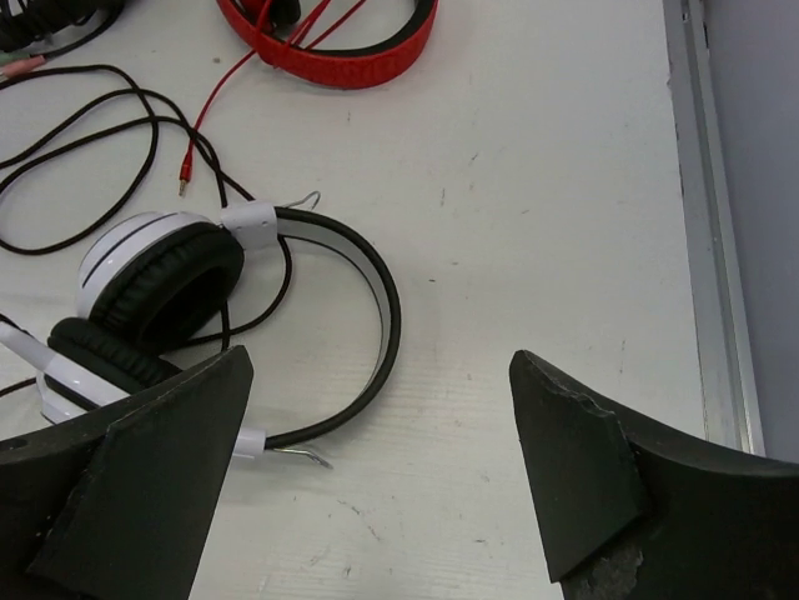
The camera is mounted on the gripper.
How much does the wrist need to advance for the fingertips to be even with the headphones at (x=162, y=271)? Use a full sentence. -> The forward offset of the headphones at (x=162, y=271) from the gripper's fingertips along the gripper's pointing direction is 94 mm.
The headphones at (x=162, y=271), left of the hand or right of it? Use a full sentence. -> To center on the headphones at (x=162, y=271), the arm must translate left.
